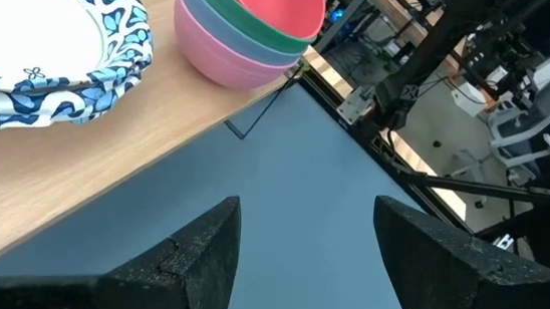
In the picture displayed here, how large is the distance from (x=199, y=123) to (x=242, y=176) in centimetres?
22.9

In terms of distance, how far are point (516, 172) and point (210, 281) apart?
3835 mm

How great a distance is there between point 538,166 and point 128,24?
3.608 meters

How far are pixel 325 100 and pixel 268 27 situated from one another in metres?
0.543

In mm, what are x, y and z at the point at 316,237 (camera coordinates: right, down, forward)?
(73, 145, 569)

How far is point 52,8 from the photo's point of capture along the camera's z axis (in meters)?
0.255

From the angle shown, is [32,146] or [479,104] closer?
[32,146]

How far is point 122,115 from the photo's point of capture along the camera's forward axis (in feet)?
0.953

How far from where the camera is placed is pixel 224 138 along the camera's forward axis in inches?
22.94

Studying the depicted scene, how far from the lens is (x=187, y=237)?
7.4 cm

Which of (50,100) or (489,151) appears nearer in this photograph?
(50,100)

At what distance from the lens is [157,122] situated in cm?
30.8

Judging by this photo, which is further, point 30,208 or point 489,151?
point 489,151

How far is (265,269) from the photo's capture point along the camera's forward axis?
1.568 feet

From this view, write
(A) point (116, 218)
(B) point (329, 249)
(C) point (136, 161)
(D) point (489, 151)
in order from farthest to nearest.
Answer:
(D) point (489, 151)
(B) point (329, 249)
(A) point (116, 218)
(C) point (136, 161)

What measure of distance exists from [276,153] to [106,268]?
0.356m

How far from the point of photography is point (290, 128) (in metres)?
0.706

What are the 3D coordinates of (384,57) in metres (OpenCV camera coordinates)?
(1.187, -1.045, 3.486)

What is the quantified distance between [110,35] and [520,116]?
141.51 inches

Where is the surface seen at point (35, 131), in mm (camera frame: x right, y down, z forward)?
(-176, -17, 239)

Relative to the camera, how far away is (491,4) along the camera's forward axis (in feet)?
1.643

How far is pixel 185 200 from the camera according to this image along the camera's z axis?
1.540 feet

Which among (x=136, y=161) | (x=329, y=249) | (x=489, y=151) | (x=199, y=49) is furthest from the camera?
(x=489, y=151)
